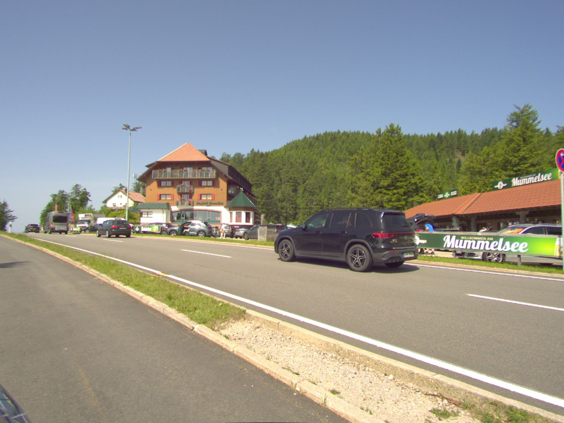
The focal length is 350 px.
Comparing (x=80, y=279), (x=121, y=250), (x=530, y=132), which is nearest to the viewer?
(x=80, y=279)

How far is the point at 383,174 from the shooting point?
70.1 meters

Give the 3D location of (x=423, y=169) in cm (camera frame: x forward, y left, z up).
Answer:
(6802, -2683, 785)

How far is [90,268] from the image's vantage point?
9196mm

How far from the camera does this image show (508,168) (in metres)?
62.0

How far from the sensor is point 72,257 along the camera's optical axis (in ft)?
38.7

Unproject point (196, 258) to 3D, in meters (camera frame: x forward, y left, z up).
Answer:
(12.37, 3.03, -1.61)

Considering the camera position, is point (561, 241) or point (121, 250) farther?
point (121, 250)

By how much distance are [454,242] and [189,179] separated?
68351 millimetres

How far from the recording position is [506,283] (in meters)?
7.74

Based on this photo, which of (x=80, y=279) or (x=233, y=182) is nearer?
(x=80, y=279)

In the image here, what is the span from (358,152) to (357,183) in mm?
6309

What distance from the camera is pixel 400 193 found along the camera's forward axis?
62.5 m

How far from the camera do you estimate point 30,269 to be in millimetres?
9717

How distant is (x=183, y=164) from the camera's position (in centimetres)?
7600

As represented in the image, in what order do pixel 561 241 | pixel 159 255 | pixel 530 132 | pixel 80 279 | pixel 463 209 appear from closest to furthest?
pixel 80 279 → pixel 561 241 → pixel 159 255 → pixel 463 209 → pixel 530 132

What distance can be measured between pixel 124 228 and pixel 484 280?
24.8 m

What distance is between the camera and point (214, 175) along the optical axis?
7364cm

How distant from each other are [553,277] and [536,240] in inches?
64.6

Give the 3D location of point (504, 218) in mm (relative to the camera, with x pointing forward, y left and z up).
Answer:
(33859, -20836, -577)

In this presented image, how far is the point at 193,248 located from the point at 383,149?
183 ft

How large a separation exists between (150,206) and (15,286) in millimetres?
70548

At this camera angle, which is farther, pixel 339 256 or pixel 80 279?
pixel 339 256
